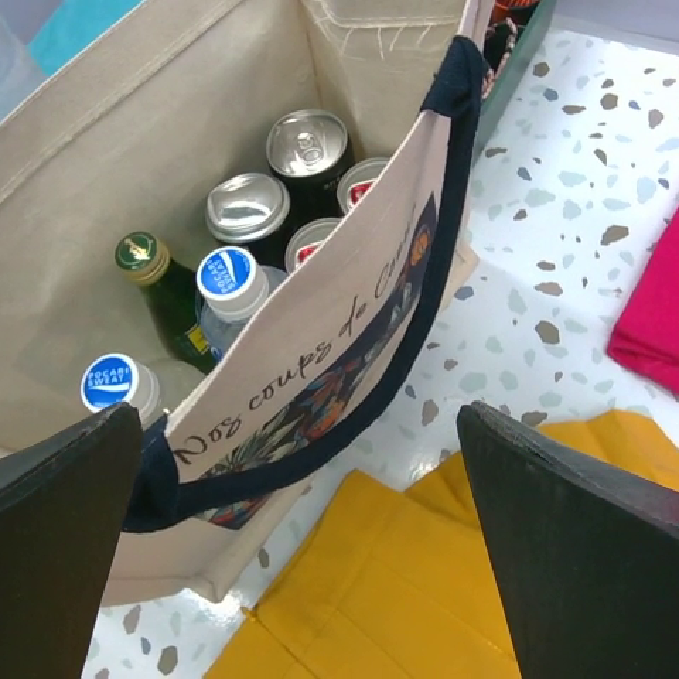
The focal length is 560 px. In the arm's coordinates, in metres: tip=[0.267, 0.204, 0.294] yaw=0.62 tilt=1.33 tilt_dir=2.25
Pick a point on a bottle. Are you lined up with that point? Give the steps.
Bottle: at (144, 260)
Spot straight below the gripper: (382, 528)
Gap right in the picture ≈ -0.105 m
Gap up in the picture ≈ 0.123 m
Picture right, in the arm's axes = (cos(yaw), sin(yaw)) = (cos(0.62), sin(0.62)) = (0.814, 0.581)
Picture up, in the arm's axes = (-sin(yaw), cos(yaw)) = (-0.581, 0.814)
Move = gap right * picture right + gap up * picture up = -0.105 * (0.814, 0.581) + 0.123 * (-0.581, 0.814) = (-0.157, 0.039) m
Goal = tip + move = (0.267, 0.204) + (-0.157, 0.039) = (0.110, 0.243) m
Length of the move = sqrt((-0.157)^2 + 0.039^2) = 0.162 m
Lined up (within 0.02 m)? 0.162 >= 0.02, so no
